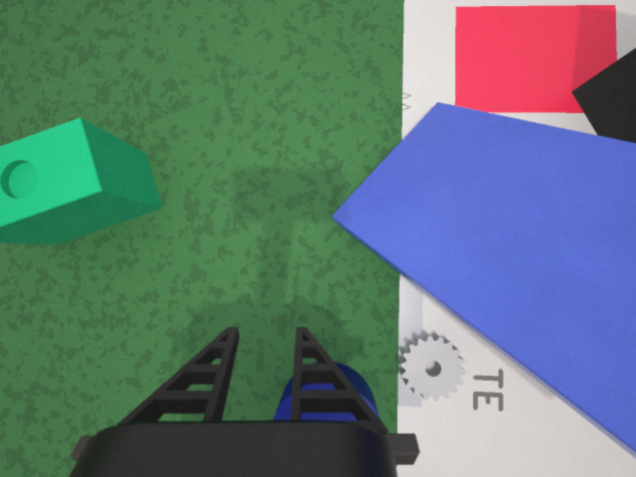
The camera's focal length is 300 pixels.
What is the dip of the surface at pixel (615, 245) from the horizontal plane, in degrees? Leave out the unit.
40
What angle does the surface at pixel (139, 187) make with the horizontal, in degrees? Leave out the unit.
90
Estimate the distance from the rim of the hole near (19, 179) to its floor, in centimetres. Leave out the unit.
0.4
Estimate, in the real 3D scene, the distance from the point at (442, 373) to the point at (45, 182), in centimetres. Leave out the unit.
22.1
